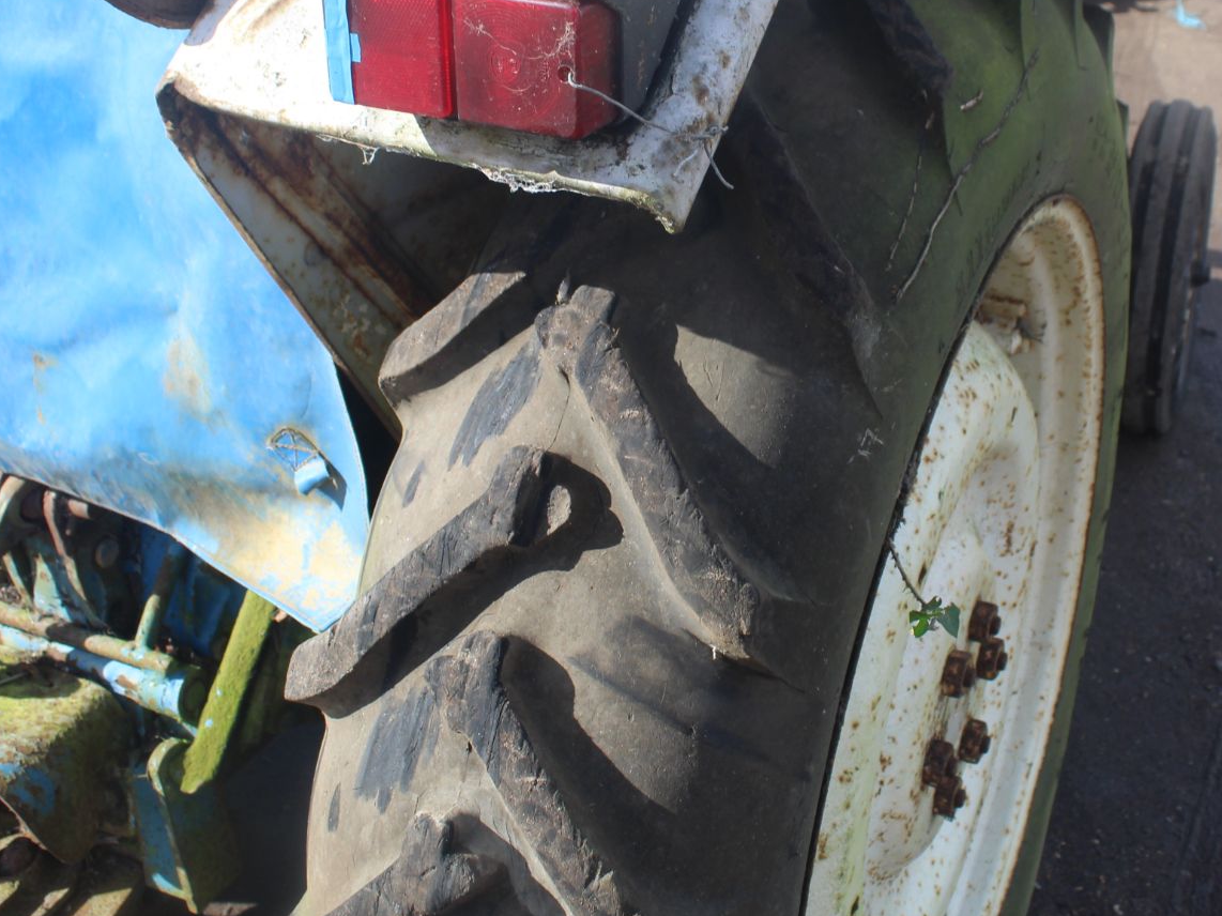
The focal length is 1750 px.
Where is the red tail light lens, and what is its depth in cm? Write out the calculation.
Position in the image: (472, 51)
Edges: (329, 25), (616, 78)
Apparent size = √((616 − 329)² + (78 − 25)²) = 292 px
Actual size ≈ 16.6 cm
Depth = focal length × actual size ÷ apparent size = 1750 × 16.6 ÷ 292 = 99.5 cm
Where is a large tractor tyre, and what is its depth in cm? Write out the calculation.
Position in the image: (1169, 255)
Edges: (1152, 431), (1181, 103)
Apparent size = √((1181 − 1152)² + (431 − 103)²) = 329 px
Actual size ≈ 51.8 cm
Depth = focal length × actual size ÷ apparent size = 1750 × 51.8 ÷ 329 = 275.5 cm
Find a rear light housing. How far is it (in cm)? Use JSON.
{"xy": [507, 12], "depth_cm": 97.1}
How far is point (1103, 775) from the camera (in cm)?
225.1
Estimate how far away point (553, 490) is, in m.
1.08
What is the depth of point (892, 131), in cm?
127.8
